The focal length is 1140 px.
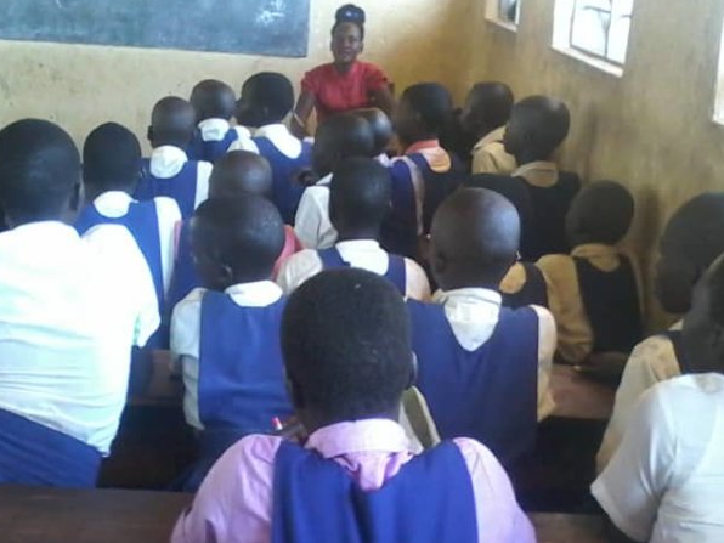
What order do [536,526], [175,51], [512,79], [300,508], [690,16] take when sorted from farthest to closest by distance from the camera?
[175,51] → [512,79] → [690,16] → [536,526] → [300,508]

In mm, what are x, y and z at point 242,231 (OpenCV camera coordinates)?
(-233, -78, 2219)

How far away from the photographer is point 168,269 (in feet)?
9.96

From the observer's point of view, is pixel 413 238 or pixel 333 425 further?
pixel 413 238

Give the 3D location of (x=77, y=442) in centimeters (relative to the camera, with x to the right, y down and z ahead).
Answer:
(-51, 30, 200)

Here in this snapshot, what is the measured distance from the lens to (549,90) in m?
4.57

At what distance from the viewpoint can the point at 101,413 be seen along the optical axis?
2.04 meters

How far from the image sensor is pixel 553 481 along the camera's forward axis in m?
2.33

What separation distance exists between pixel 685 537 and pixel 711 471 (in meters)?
0.09

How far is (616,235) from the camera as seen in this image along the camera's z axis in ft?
9.69

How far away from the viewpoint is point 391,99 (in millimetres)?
5391

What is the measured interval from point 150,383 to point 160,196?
4.40 ft

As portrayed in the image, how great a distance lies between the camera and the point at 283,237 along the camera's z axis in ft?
7.56

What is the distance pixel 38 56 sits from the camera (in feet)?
21.1

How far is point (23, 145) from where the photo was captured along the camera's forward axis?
6.89 ft

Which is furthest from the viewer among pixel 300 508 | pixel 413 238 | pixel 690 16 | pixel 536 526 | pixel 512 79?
pixel 512 79

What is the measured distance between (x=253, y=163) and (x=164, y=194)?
0.58 meters

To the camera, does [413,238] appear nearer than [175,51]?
Yes

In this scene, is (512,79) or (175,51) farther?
(175,51)

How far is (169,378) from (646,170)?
1.62 meters

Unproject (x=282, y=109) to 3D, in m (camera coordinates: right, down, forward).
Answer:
(-0.33, -0.67, 4.78)

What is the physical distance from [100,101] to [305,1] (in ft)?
4.24

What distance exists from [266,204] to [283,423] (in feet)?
1.63
